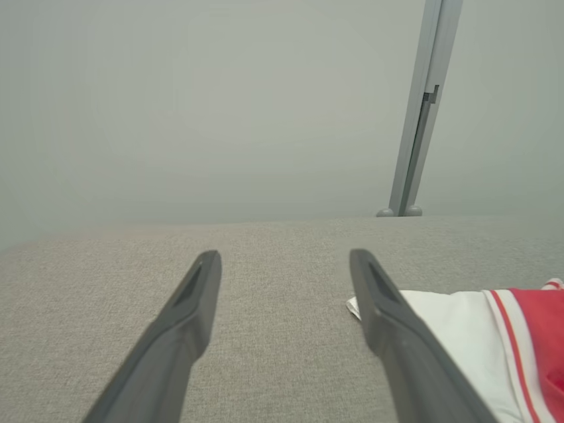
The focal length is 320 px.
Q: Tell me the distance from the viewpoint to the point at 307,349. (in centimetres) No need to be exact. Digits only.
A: 23
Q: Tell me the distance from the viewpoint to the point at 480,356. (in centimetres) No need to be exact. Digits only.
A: 20
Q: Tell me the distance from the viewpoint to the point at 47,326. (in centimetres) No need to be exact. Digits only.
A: 26
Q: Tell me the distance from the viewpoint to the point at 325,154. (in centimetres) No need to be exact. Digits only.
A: 69
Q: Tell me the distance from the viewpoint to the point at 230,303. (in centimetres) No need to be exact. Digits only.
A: 28
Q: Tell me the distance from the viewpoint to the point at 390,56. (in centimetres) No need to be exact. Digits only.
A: 61
